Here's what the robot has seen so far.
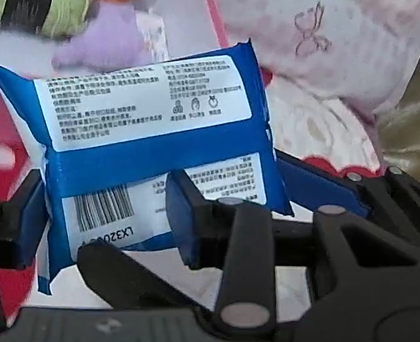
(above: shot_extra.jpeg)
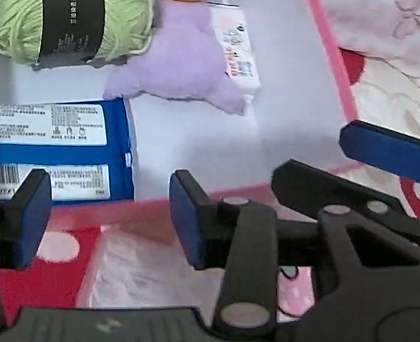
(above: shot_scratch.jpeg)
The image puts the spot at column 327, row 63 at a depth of 33.3 cm.
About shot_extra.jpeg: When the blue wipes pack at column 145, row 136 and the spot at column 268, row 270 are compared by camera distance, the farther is the blue wipes pack at column 145, row 136.
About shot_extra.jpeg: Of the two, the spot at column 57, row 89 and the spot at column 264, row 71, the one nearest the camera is the spot at column 57, row 89.
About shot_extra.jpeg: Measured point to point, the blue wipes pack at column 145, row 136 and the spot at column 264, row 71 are 49.9 cm apart.
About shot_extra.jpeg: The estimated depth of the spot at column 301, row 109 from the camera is 64.3 cm.
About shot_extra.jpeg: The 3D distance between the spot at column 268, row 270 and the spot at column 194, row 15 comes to 43.7 cm.
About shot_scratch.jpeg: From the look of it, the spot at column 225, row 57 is 37.1 cm from the camera.
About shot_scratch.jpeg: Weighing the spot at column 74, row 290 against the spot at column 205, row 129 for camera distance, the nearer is the spot at column 74, row 290.
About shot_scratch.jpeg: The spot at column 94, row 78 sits 33.8 cm from the camera.
